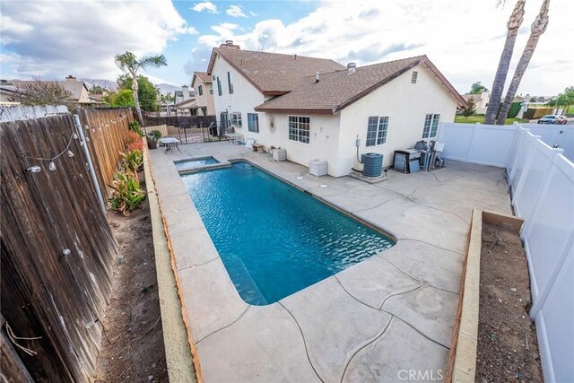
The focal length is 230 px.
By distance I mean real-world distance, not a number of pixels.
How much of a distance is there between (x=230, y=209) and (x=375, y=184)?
5534 millimetres

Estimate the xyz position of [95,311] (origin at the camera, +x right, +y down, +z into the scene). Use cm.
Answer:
(-236, 148, 288)

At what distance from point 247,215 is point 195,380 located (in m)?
5.17

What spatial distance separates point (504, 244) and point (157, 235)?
699cm

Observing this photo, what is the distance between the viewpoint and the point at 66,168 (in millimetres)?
3295

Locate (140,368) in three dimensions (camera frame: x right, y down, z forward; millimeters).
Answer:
(-1588, 1913, 2529)

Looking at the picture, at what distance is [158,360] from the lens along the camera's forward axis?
2.61 meters

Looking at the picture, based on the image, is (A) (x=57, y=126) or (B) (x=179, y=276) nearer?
(A) (x=57, y=126)

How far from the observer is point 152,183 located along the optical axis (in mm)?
7227

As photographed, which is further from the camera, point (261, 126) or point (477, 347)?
point (261, 126)

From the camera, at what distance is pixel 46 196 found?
2.55m

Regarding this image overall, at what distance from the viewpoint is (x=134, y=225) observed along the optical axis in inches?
215

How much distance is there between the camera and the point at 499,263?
4363 mm

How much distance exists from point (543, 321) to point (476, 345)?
1177mm

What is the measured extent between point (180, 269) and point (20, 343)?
2.67m

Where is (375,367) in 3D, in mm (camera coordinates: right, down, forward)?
(1055, 2099, 2789)

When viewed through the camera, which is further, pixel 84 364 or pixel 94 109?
pixel 94 109

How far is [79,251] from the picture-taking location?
2.96 m

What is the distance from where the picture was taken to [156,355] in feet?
8.70

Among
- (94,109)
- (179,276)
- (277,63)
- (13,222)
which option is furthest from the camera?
(277,63)

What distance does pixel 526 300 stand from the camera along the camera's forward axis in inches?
140

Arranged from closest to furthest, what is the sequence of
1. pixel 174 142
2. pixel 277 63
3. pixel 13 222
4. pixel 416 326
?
pixel 13 222 → pixel 416 326 → pixel 174 142 → pixel 277 63

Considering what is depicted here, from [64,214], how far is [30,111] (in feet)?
4.57
